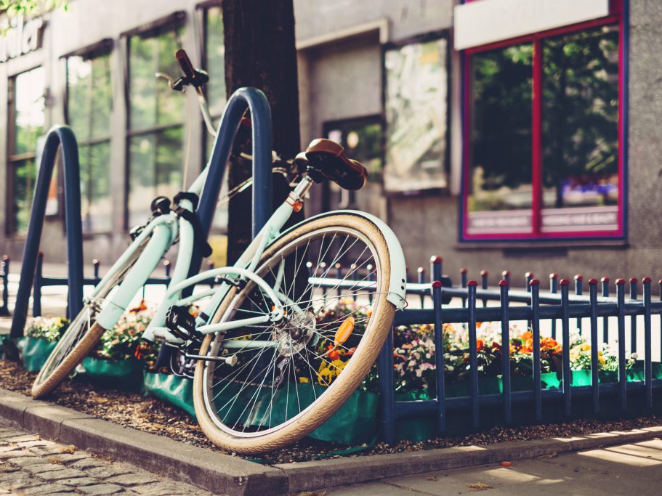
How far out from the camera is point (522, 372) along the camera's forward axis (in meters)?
4.86

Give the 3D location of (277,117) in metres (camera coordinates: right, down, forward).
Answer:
(-0.33, -0.82, 5.57)

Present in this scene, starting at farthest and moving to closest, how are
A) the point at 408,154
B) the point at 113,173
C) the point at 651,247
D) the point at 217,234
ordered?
1. the point at 113,173
2. the point at 217,234
3. the point at 408,154
4. the point at 651,247

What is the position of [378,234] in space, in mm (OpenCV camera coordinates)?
(204, -59, 3793)

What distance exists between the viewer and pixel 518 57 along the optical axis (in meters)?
14.8

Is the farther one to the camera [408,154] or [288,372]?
[408,154]

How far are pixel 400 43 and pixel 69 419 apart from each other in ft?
42.2

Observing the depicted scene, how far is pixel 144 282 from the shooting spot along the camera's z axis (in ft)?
16.5

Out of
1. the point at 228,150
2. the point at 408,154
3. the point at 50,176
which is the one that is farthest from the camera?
the point at 408,154

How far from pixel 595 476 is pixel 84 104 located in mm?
23883

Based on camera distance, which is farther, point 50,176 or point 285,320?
point 50,176

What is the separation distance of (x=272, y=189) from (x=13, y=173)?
2723 centimetres

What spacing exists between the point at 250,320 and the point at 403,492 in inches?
40.6

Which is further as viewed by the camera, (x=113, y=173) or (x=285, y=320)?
(x=113, y=173)

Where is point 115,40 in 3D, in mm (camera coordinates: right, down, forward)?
(-5831, -5616, 24216)

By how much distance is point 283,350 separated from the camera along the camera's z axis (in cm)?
412

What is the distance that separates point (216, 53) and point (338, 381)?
18.2m

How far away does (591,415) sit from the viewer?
4924 millimetres

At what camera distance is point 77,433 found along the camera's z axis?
4.58 meters

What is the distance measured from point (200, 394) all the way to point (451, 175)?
38.9 ft

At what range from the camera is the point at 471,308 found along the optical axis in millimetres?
4398

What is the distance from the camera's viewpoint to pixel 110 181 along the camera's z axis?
80.5 feet

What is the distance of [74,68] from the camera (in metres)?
26.1
